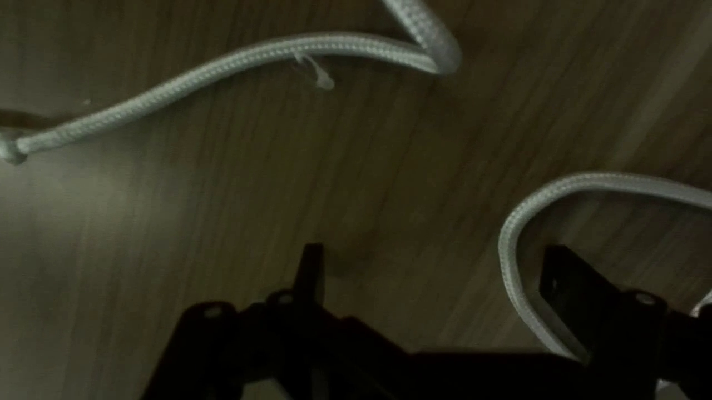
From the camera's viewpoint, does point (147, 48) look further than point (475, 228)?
No

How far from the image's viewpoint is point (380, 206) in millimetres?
155

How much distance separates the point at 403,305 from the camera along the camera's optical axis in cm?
17.2

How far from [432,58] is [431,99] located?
0.065 ft

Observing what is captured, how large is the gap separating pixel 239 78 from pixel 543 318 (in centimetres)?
15.4

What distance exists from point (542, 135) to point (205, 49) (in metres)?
0.119

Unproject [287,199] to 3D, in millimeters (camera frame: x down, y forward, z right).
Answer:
(-1, 155, -27)

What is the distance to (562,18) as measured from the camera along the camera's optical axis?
0.130m

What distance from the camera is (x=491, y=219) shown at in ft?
0.512

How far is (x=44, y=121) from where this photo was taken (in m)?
0.147

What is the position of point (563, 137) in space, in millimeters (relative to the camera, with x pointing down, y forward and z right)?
(-23, 144, 73)

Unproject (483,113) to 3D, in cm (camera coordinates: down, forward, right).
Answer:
(-3.1, 14.2, 4.3)

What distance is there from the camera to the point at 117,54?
13.7cm

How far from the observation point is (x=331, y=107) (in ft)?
0.467

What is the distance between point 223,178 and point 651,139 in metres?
0.154

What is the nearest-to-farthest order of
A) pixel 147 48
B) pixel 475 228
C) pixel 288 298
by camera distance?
pixel 288 298 → pixel 147 48 → pixel 475 228

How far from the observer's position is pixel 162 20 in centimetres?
13.3

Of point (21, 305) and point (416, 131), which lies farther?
point (21, 305)

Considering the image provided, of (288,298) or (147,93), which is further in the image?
(147,93)

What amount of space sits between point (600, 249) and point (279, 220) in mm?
126

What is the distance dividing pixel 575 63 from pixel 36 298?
231 millimetres

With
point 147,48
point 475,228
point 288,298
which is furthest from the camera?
point 475,228

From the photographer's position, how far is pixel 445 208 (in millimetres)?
155
